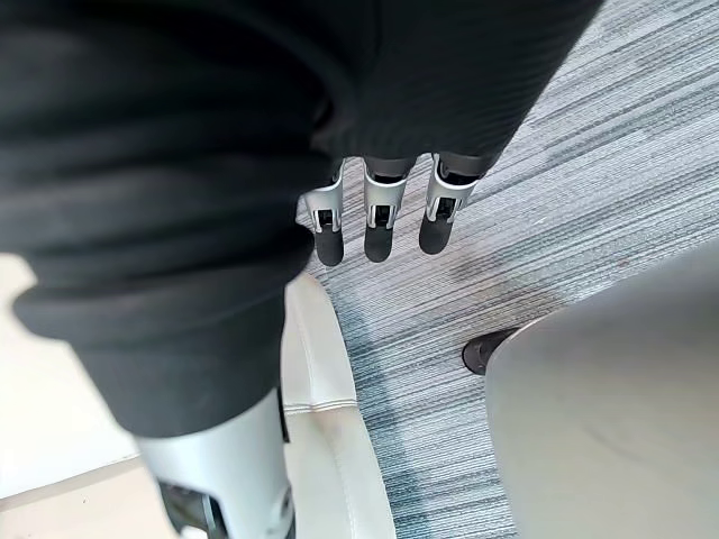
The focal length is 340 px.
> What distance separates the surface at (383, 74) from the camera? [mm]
It's 65mm away.
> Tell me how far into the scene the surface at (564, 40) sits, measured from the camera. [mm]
Approximately 67mm.
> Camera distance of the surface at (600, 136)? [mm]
528mm from the camera.
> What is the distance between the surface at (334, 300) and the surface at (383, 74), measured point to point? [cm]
I get 60cm.
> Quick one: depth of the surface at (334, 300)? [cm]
The surface at (334, 300) sits about 66cm away.
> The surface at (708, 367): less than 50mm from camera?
nope
